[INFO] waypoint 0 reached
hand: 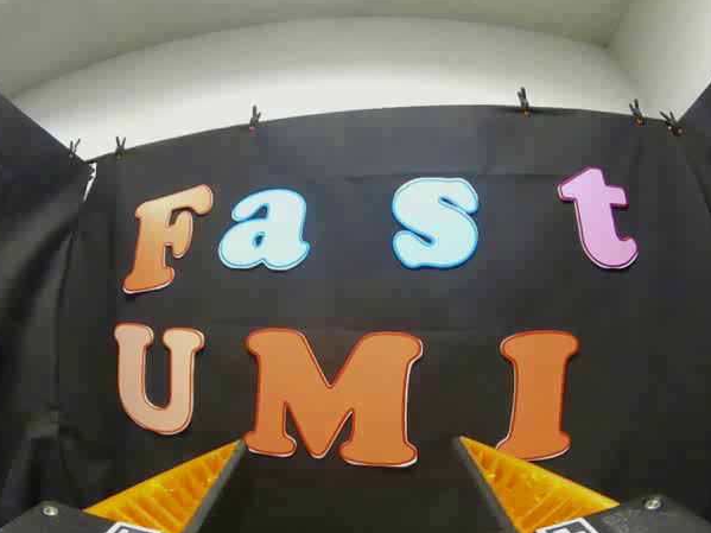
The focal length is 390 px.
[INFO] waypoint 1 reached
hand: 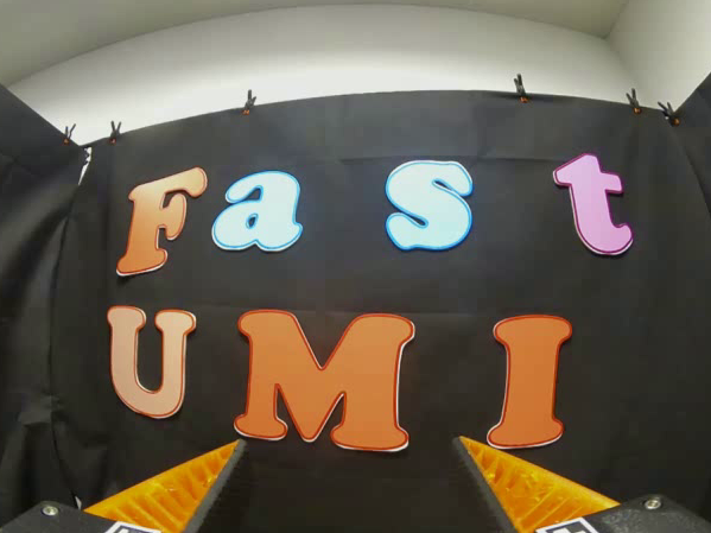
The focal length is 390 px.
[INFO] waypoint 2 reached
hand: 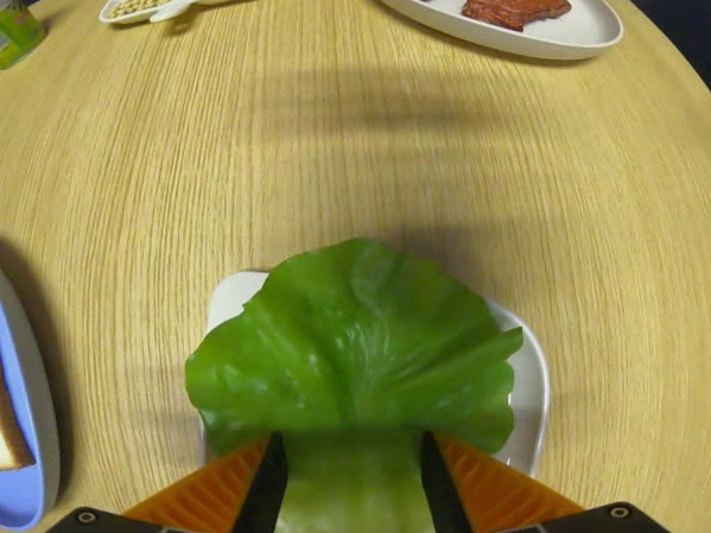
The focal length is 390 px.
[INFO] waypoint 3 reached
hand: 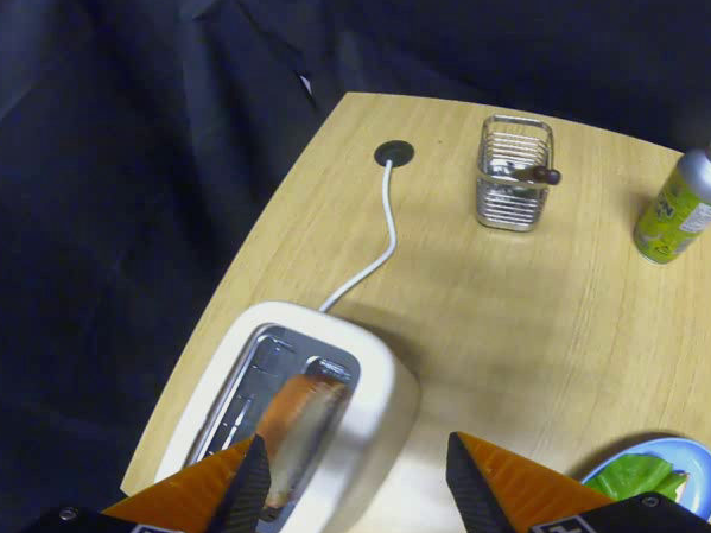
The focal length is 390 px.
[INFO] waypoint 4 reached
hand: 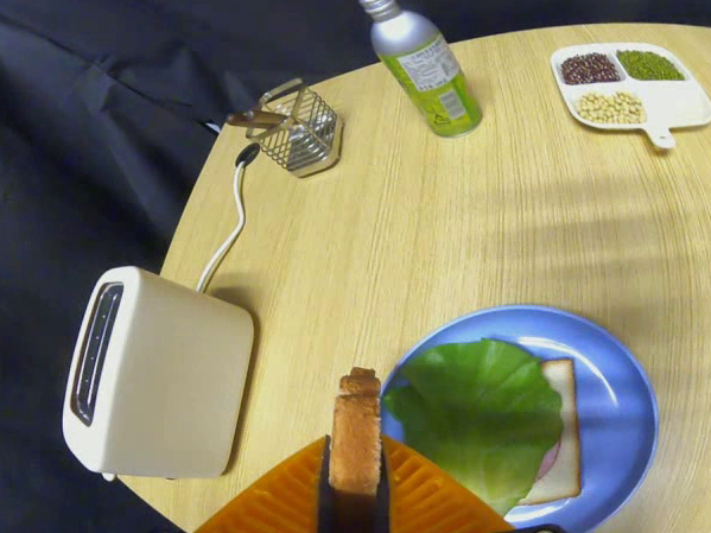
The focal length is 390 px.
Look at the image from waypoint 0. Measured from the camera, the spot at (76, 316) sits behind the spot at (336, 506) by 38.9 cm.
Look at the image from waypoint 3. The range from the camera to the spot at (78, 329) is 60.7 cm.
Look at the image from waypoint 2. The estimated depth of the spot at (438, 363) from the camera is 13.2 cm.
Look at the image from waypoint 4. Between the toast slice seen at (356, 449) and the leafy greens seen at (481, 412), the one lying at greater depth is the leafy greens.
